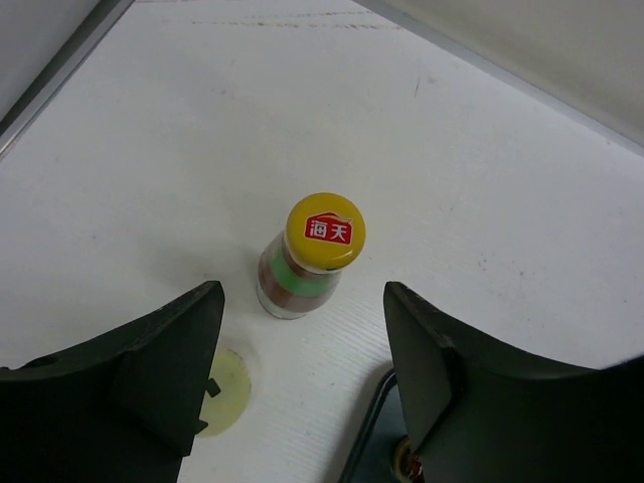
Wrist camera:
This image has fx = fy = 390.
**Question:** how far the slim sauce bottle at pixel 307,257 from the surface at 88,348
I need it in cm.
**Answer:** 8.9 cm.

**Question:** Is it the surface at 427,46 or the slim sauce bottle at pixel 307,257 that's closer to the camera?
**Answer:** The slim sauce bottle at pixel 307,257.

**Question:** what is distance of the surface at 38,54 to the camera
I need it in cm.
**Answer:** 37.4 cm.

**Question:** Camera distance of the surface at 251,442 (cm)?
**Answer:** 30.8 cm.

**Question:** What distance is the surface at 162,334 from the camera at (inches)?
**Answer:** 3.8 in.

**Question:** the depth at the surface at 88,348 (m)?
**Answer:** 0.085 m.

